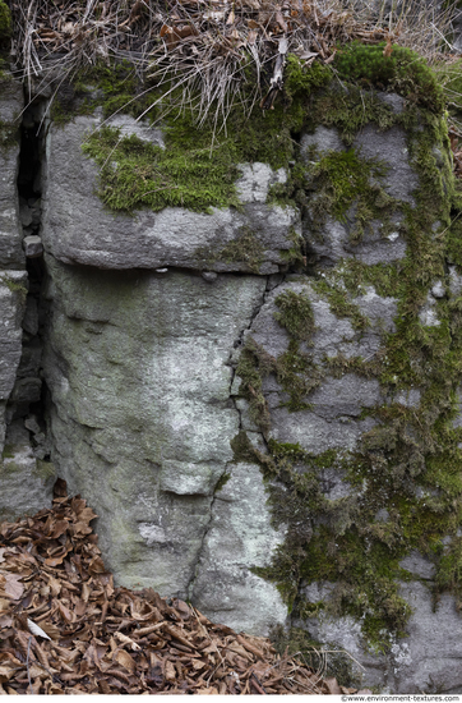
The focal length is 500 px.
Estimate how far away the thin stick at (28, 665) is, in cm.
231.5
